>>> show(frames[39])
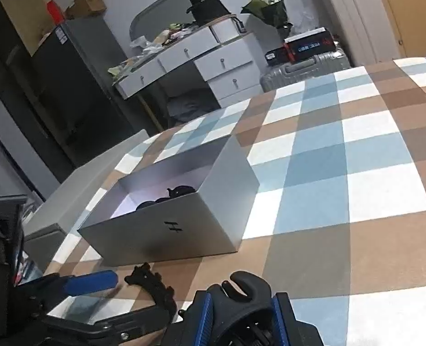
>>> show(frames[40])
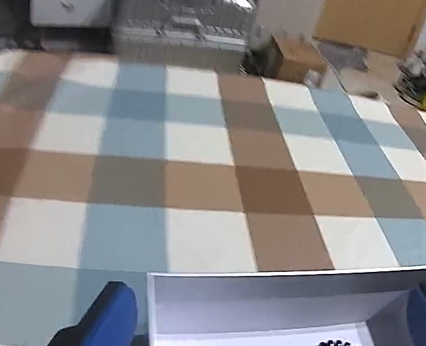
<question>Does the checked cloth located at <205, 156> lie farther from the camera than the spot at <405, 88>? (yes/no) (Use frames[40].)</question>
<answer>no</answer>
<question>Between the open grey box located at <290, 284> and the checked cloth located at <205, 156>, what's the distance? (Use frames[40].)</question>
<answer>19.4 cm</answer>
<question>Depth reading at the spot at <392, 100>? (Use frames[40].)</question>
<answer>169.7 cm</answer>
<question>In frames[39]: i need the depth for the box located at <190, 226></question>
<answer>22.4 cm</answer>
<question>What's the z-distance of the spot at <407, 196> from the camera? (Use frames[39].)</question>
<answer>17.6 cm</answer>
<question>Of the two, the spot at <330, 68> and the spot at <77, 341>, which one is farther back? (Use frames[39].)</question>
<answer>the spot at <330, 68></answer>
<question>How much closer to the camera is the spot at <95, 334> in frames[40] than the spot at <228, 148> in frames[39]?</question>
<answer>16.8 cm</answer>
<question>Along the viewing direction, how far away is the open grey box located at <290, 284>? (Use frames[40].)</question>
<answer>21.3 cm</answer>
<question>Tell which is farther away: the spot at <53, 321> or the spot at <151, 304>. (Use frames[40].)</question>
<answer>the spot at <53, 321></answer>
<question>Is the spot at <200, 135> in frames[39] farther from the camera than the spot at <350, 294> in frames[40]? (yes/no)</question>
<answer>yes</answer>
